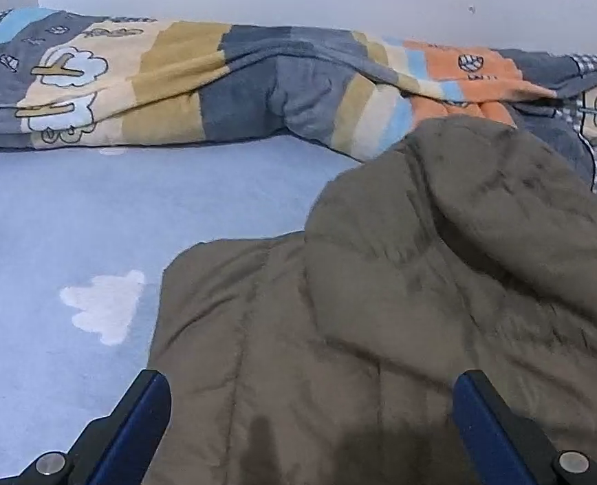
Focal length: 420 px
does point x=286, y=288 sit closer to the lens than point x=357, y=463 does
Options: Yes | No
No

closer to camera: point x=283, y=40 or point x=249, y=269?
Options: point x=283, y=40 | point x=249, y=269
point x=249, y=269

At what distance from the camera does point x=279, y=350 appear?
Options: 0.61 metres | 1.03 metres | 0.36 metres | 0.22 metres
0.22 metres

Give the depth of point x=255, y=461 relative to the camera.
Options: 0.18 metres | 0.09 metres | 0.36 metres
0.18 metres

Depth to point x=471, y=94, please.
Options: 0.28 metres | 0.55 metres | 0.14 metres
0.55 metres

